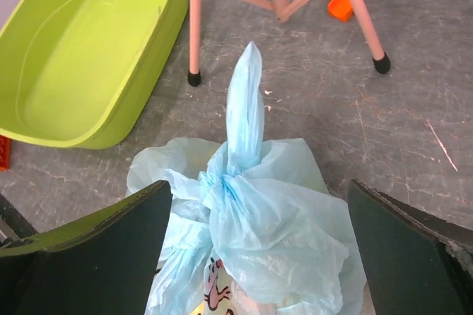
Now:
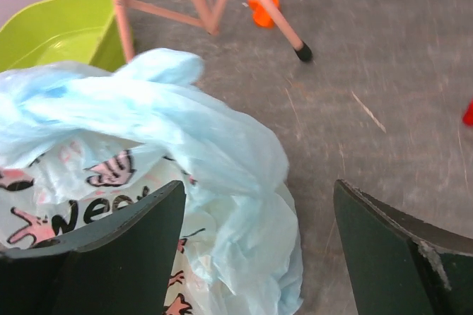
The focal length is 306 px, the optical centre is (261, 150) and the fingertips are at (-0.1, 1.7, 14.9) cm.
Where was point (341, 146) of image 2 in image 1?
[408, 179]
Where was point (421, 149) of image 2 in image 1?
out of view
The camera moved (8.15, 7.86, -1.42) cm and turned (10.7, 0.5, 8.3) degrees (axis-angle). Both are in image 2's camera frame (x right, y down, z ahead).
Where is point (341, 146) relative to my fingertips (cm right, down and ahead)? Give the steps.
Same point in image 1: (408, 179)
Lens distortion: small
Without the rotation = (408, 179) rotated by (-10.7, -0.5, -8.3) degrees = (416, 216)
Disparity in x = 416 - 341 = 75 px
Pixels from centre = 416 - 261 = 155 px
Depth = (focal length * move right - pixels from centre * move ahead) / disparity = (306 * 8.15 - 155 * (-1.42)) / 75 = (2493.9 - (-220.1)) / 75 = 2714 / 75 = 36.2 cm
Right of the camera = (x - centre x) * depth / focal length = (341 - 261) * 36.2 / 306 = 9.5 cm
Down from the camera = (y - centre y) * depth / focal length = (146 - 150) * 36.2 / 306 = -0.5 cm
From the fingertips = (right, down, depth) - fingertips = (9.5, -0.5, 36.2) - (-0.1, 1.7, 14.9) = (9.6, -2.2, 21.3) cm
Between the fingers? no
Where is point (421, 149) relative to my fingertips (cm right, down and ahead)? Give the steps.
Same point in image 1: out of view, so can't triangulate
Depth ~ 33.3 cm
Right of the camera = (x - centre x) * depth / focal length = (421 - 261) * 33.3 / 306 = 17.4 cm
Down from the camera = (y - centre y) * depth / focal length = (149 - 150) * 33.3 / 306 = -0.1 cm
From the fingertips = (right, down, depth) - fingertips = (17.4, -0.1, 33.3) - (-0.1, 1.7, 14.9) = (17.5, -1.8, 18.4) cm
Between the fingers? no
